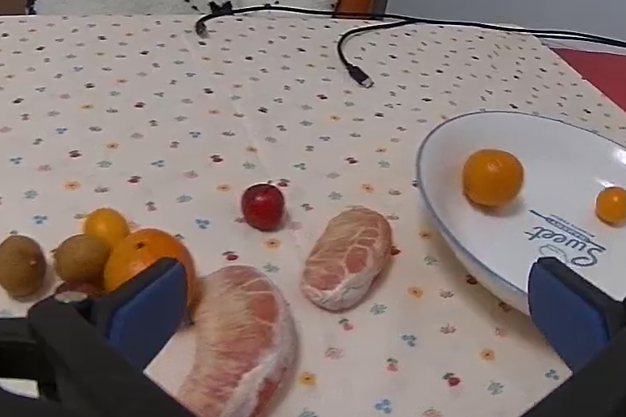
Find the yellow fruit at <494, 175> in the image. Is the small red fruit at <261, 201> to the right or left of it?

Left.

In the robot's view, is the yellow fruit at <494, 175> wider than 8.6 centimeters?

No.

